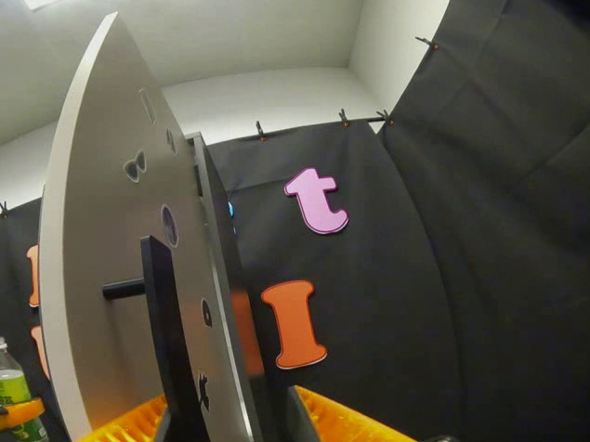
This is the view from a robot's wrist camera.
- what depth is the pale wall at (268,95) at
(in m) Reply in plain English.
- Its depth is about 1.90 m.
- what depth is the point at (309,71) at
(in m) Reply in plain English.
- Its depth is about 2.03 m.
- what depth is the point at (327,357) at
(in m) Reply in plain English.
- Its depth is about 0.66 m.
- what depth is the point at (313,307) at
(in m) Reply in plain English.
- Its depth is about 0.72 m.
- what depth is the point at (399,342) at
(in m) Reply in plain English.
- Its depth is about 0.68 m.
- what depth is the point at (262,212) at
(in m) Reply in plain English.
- Its depth is about 0.85 m.
